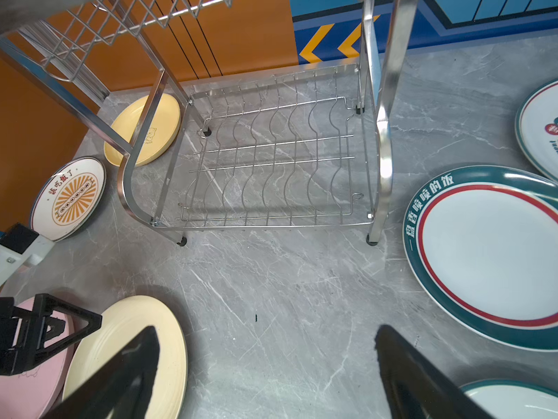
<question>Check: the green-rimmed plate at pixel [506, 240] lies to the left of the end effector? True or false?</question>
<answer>False.</answer>
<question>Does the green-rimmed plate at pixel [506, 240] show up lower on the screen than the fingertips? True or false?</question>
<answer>False.</answer>
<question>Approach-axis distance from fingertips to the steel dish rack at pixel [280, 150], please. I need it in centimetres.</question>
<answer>37.1</answer>
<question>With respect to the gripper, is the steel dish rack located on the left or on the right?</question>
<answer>right</answer>
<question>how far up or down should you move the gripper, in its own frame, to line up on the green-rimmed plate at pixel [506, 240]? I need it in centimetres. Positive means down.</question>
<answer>7.9</answer>
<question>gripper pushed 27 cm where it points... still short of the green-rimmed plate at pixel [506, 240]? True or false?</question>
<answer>False.</answer>
